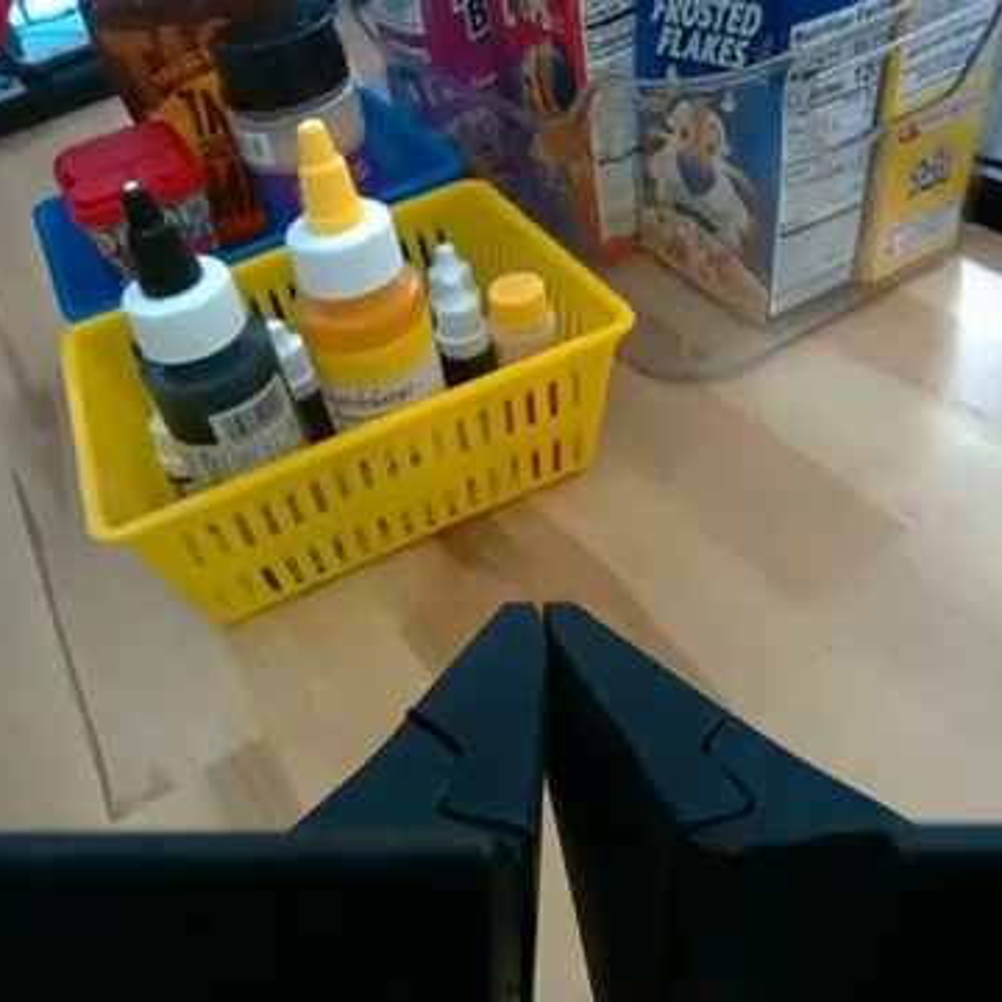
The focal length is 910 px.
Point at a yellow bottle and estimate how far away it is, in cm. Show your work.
Location: (360, 318)
Edges: (298, 153), (399, 406)
Apparent span = sqrt((399 - 298)**2 + (406 - 153)**2) = 272 px
True span ~ 6.8 cm
Distance from the camera = focal length * true span / apparent span = 910 * 6.8 / 272 = 22.8 cm
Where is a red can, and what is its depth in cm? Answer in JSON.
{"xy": [146, 154], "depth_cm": 31.6}
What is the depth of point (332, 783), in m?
0.23
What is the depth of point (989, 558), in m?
0.24
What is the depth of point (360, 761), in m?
0.23
